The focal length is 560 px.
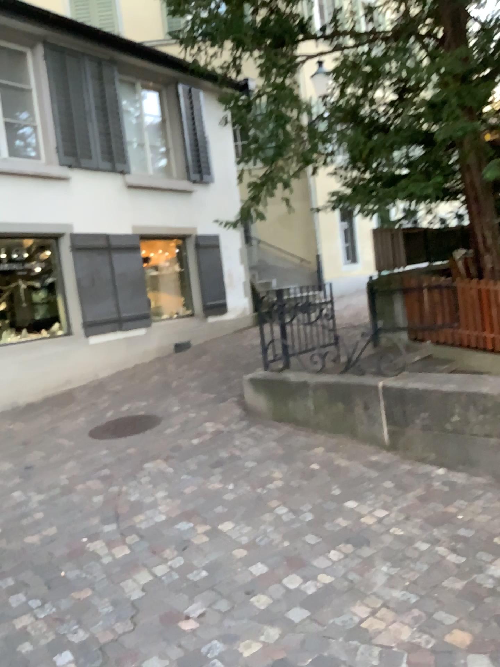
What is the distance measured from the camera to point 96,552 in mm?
3125

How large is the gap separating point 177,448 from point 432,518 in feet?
7.38

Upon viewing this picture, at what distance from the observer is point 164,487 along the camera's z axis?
12.9 feet

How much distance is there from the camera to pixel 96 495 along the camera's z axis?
3.92m

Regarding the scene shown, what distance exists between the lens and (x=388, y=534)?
120 inches

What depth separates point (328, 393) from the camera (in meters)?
4.85

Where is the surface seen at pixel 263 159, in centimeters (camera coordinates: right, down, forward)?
(11, -126, 423)

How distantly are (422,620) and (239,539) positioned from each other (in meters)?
1.11

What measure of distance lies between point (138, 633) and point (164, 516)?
43.1 inches

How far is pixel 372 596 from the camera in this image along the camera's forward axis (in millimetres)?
2523

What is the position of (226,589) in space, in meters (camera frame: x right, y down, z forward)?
(-0.11, 1.25, 2.67)

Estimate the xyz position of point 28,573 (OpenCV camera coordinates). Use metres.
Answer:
(-1.16, 1.31, 2.97)

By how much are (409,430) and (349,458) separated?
50 centimetres

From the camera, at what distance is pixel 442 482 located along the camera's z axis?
12.1ft

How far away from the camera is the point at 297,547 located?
9.84ft

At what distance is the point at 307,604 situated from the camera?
2.51 meters
